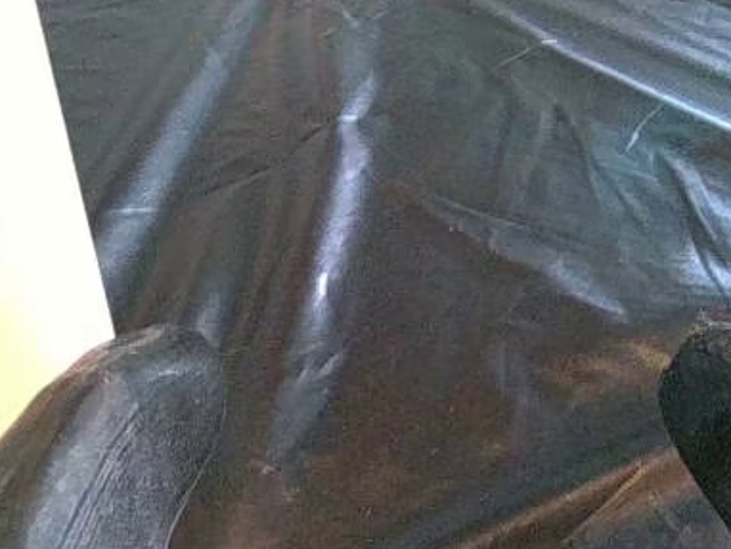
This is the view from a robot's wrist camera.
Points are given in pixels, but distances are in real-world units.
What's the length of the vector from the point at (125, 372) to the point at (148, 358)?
0.6 centimetres.
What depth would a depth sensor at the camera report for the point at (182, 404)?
8.9 centimetres.
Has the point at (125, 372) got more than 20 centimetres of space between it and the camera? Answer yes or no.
No.
